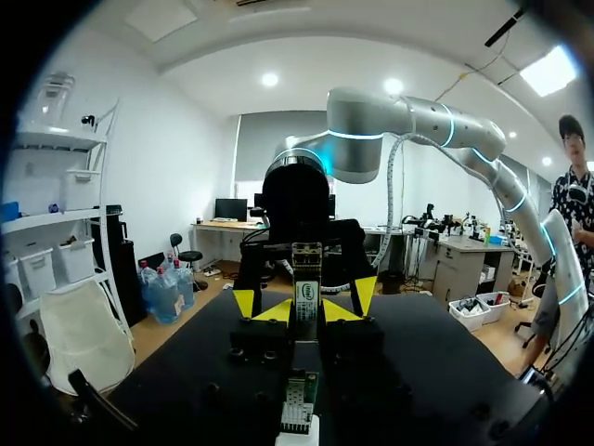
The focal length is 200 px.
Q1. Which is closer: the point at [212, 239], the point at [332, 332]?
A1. point at [332, 332]

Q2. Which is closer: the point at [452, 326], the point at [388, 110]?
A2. point at [388, 110]

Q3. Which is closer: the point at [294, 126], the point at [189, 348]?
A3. point at [189, 348]

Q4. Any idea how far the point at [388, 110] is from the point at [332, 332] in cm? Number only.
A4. 30.6

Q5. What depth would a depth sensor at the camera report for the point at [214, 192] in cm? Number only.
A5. 298.2

